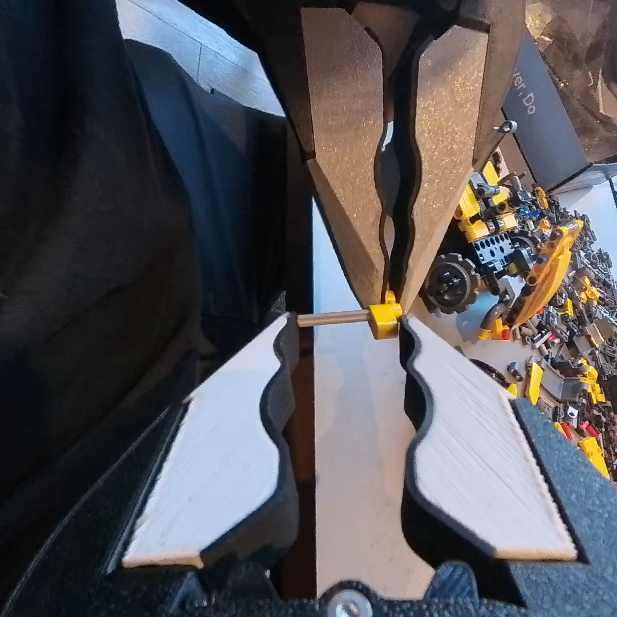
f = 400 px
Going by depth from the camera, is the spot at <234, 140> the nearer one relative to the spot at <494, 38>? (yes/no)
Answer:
no
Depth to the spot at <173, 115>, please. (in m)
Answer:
approximately 0.332 m
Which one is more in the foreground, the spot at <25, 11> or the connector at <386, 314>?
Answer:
the spot at <25, 11>
